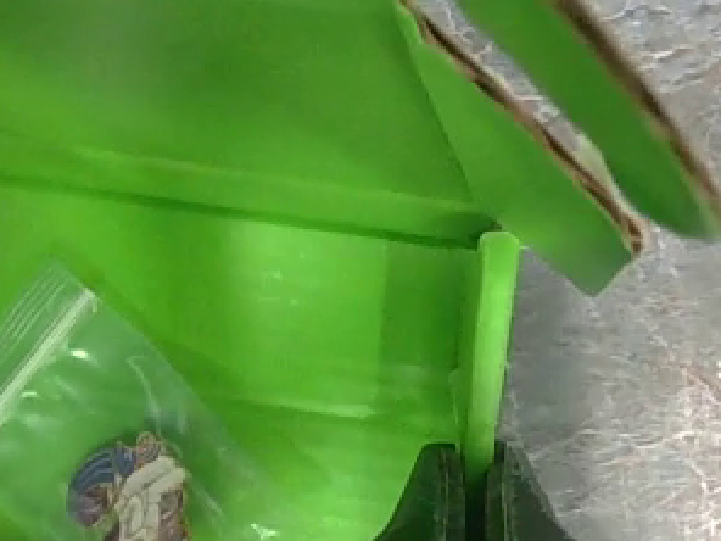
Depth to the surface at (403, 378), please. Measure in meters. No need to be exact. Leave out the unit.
0.16
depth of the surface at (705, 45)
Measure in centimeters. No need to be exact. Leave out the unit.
16
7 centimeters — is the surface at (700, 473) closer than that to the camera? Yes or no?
no
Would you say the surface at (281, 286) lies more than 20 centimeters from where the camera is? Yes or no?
no
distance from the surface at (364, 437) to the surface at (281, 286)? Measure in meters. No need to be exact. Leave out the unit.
0.03
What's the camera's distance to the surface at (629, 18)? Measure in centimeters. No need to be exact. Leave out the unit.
16
